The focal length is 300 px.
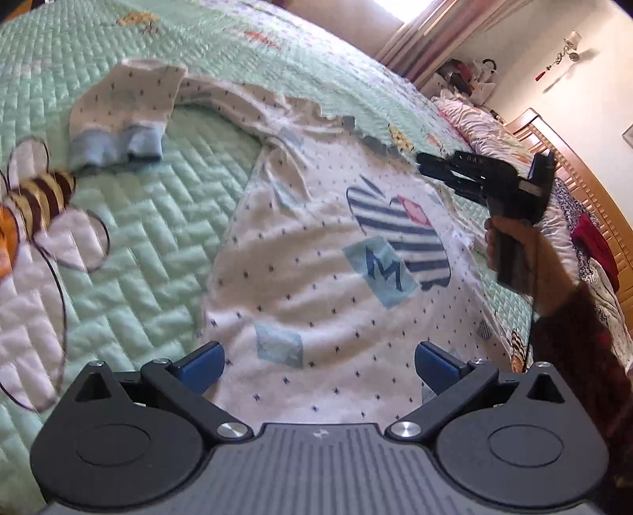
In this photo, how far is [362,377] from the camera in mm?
194

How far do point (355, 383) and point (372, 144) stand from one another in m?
0.358

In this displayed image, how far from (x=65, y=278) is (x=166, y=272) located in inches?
2.48

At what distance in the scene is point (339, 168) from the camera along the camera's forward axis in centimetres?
32.1

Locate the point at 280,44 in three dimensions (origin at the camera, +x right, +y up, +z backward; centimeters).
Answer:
(-9.4, 55.1, -55.0)

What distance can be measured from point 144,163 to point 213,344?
0.153 m

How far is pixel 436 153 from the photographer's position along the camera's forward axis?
2.236 feet

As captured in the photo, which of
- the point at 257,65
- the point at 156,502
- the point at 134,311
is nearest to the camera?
the point at 156,502

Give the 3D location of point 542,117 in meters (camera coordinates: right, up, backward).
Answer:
(1.533, 1.075, -1.381)

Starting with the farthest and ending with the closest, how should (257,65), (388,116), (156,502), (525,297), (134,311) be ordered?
1. (388,116)
2. (525,297)
3. (257,65)
4. (134,311)
5. (156,502)

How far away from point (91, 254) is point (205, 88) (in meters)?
0.213

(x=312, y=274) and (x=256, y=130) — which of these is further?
(x=256, y=130)

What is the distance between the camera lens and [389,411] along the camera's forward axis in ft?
0.627

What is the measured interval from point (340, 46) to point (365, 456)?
4.571 feet

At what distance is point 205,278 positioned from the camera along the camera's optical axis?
16.9cm

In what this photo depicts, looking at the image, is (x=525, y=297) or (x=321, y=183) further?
(x=525, y=297)

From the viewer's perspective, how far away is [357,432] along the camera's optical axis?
0.061m

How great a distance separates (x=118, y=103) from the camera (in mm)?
187

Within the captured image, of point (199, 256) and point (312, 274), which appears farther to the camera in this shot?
point (312, 274)

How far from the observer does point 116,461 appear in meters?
0.041

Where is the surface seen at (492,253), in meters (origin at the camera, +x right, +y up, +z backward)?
(0.227, 0.027, -0.342)

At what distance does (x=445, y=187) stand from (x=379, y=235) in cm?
30.2

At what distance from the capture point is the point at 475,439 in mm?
52
